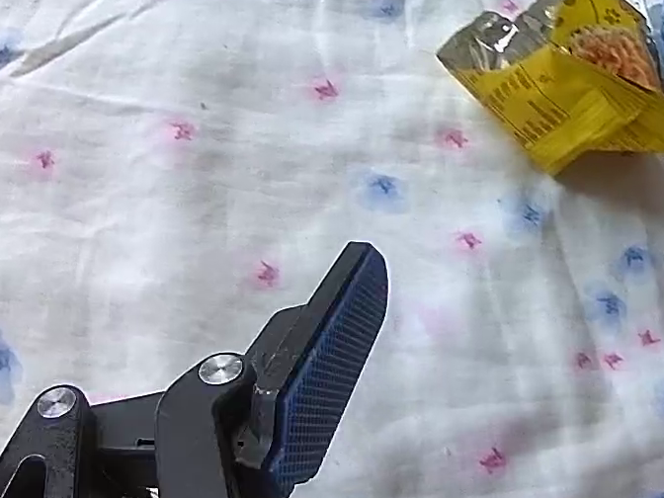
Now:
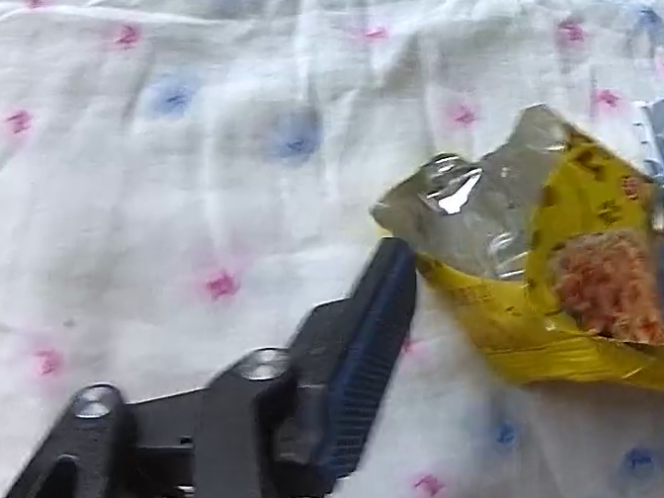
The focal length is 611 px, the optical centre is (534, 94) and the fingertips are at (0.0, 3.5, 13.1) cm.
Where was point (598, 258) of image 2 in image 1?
[605, 45]
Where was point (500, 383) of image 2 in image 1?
[530, 176]
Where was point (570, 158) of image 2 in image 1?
out of view
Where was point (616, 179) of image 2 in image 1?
out of view
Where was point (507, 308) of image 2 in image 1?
[539, 77]
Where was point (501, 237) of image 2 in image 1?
[535, 43]
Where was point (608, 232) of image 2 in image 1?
[611, 28]
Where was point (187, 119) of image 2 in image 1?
out of view
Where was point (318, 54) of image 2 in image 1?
out of view
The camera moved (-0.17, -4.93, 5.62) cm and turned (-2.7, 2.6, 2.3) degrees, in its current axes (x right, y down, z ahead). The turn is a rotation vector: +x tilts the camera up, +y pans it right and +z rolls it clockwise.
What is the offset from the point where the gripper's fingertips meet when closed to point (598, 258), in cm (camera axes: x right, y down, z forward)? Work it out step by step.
In image 1: (605, 45)
Lens distortion: small
Corrected for the turn = (605, 45) rotated by (2.7, -2.6, -2.3) degrees = (575, 14)
Disparity in y = 14 − 258 = -244 px
Pixels from centre = 14 − 94 = -80 px
Depth = (focal length × move down − pixels from centre × move ahead) / disparity = (611 × (-4.93) − (-80) × 5.62) / (-244) = (-3012.23 − (-449.6)) / (-244) = -2562.63 / (-244) = 10.5 cm
Right of the camera = (x − centre x) × depth / focal length = (598 − 534) × 10.5 / 611 = 1.1 cm
Down from the camera = (y − centre y) × depth / focal length = (258 − 94) × 10.5 / 611 = 2.8 cm
From the fingertips = (right, down, depth) − fingertips = (1.1, 2.8, 10.5) − (0.0, 3.5, 13.1) = (1.1, -0.7, -2.6) cm
Is that point where the fingertips would close? maybe
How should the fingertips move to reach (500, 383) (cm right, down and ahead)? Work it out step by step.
In image 1: (530, 176)
Lens distortion: too large to triangulate
Depth ≈ 12.9 cm
Right of the camera ≈ -0.8 cm
Down from the camera ≈ 6.6 cm
From the fingertips = (right, down, depth) − fingertips = (-0.8, 6.6, 12.9) − (0.0, 3.5, 13.1) = (-0.8, 3.1, -0.2) cm
Is that point where the fingertips would close? no
